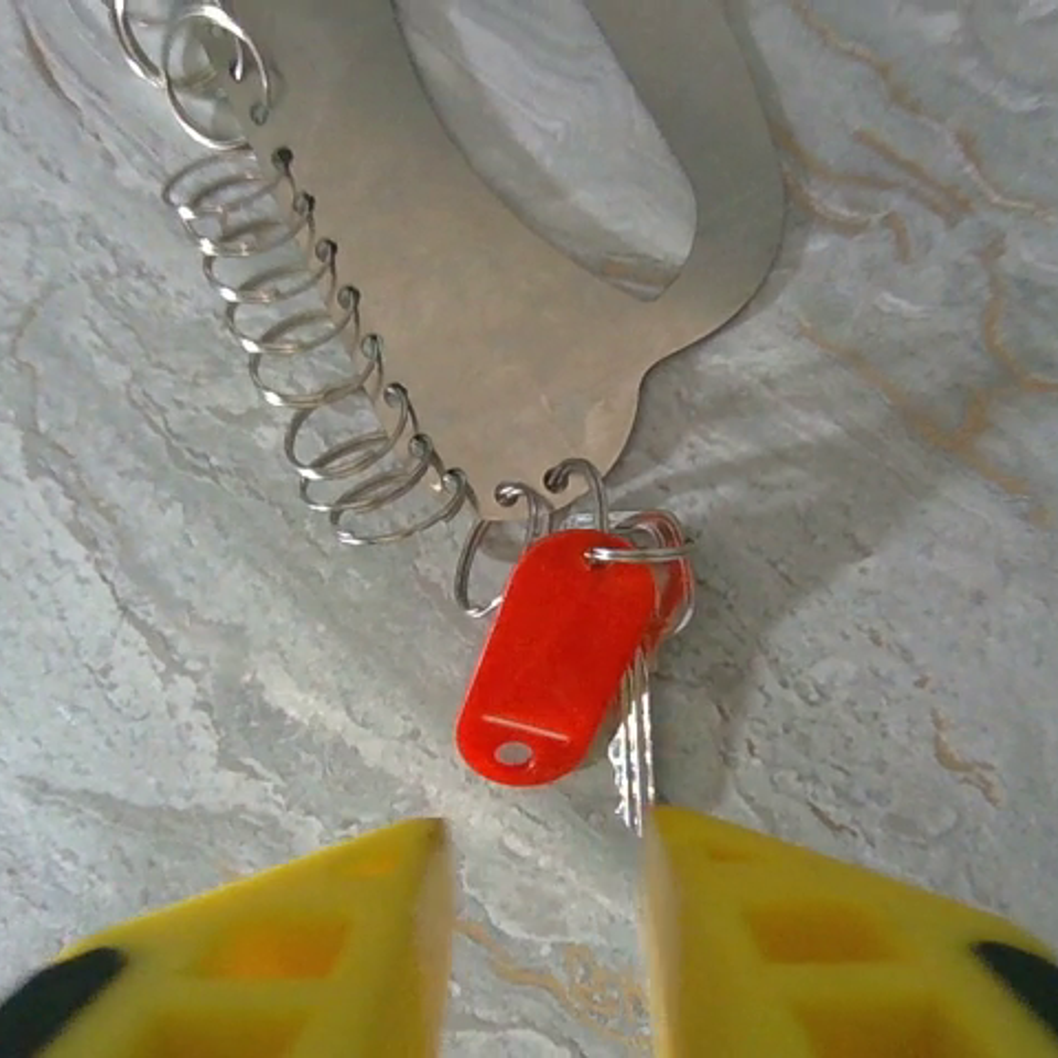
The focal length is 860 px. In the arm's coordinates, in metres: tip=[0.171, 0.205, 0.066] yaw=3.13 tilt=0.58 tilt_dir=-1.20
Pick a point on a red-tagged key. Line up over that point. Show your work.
Red-tagged key: pixel (549, 651)
Spot straight below the gripper: (619, 771)
Gap right in the image ≈ -0.007 m
Gap up in the image ≈ 0.020 m
Image right, in the arm's axes = (cos(yaw), sin(yaw)) = (cos(3.13), sin(3.13)) = (-1.000, 0.012)
Image up, in the arm's axes = (-sin(yaw), cos(yaw)) = (-0.012, -1.000)
Move = gap right * image right + gap up * image up = -0.007 * (-1.000, 0.012) + 0.020 * (-0.012, -1.000) = (0.007, -0.020) m
Target = tip + move = (0.171, 0.205) + (0.007, -0.020) = (0.178, 0.185) m
Length of the move = sqrt(0.007^2 + (-0.020)^2) = 0.021 m
Lined up to begin with (within 0.02 m)? 0.021 >= 0.02, so no
